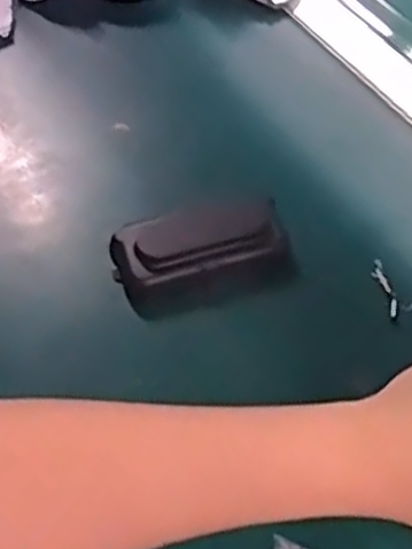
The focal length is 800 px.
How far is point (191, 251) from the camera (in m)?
0.49
